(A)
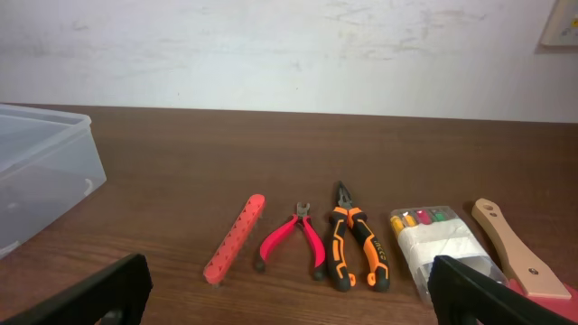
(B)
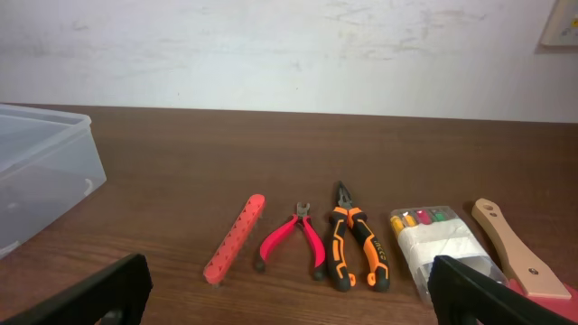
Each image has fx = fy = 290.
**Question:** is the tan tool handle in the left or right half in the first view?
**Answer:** Right

